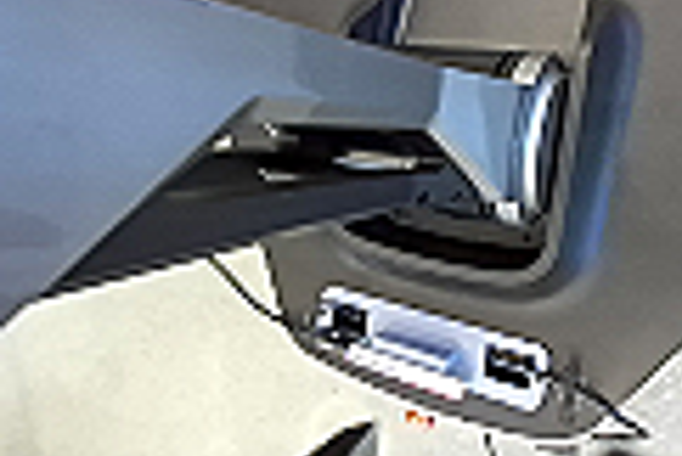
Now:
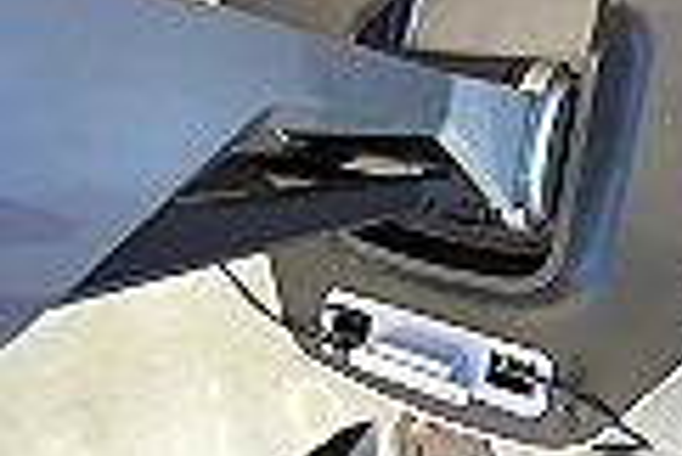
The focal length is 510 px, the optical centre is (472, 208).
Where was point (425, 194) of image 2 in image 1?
[418, 188]
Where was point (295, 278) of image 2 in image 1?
[291, 276]
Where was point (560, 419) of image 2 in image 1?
[557, 409]
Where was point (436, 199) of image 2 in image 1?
[430, 194]
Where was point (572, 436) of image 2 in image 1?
[572, 426]
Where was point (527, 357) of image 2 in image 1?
[527, 351]
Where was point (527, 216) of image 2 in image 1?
[521, 210]
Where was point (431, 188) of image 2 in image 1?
[424, 182]
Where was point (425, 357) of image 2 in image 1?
[421, 351]
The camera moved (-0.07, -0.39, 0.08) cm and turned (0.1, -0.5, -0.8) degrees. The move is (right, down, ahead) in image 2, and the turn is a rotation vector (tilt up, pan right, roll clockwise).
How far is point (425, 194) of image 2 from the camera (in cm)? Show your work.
Match in image 1: (418, 188)
Lens distortion: small
Corrected for the turn = (418, 188) rotated by (-0.1, 0.5, 0.8) degrees = (423, 188)
Parallax in y = 188 - 194 = -6 px, too small to triangulate
Depth ~ 27.6 cm
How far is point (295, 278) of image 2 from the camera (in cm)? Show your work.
Match in image 1: (291, 276)
Lens distortion: small
Corrected for the turn = (291, 276) rotated by (-0.1, 0.5, 0.8) degrees = (295, 274)
Parallax in y = 274 - 278 = -4 px, too small to triangulate
Depth ~ 50.6 cm
